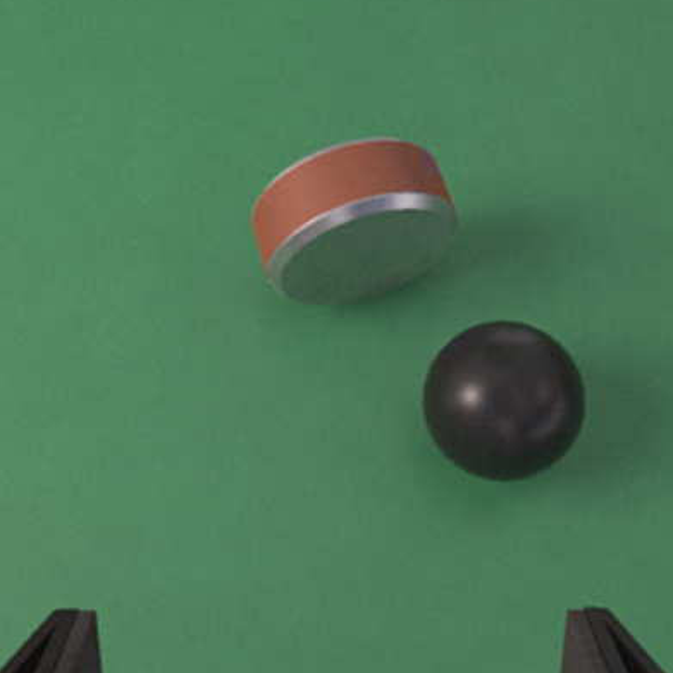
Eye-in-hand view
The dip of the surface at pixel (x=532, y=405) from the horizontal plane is 24 deg.
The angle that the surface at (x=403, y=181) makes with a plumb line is 66 deg.
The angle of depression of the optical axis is 67 deg.
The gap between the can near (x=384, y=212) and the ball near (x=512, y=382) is 41 mm.
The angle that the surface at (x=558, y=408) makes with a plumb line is 51 deg.
